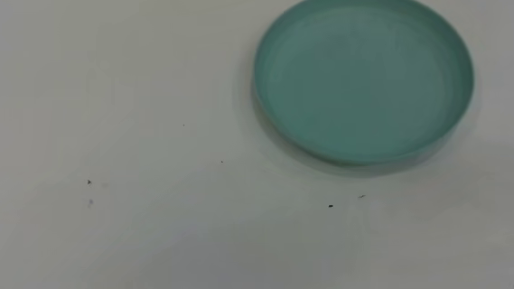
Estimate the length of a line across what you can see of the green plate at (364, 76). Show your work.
True size ≈ 19.9 cm
Opposite edges: (254, 78), (472, 78)
Size in the image = 472 − 254 = 218 px
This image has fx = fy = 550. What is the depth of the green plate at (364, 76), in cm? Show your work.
Distance = focal length × true size ÷ size in the image = 550 × 19.9 ÷ 218 = 50.2 cm
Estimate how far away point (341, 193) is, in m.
0.478
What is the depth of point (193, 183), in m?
0.487
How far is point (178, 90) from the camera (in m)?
0.531
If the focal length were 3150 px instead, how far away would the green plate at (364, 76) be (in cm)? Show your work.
Distance = focal length × true size ÷ size in the image = 3150 × 19.9 ÷ 218 = 287.5 cm
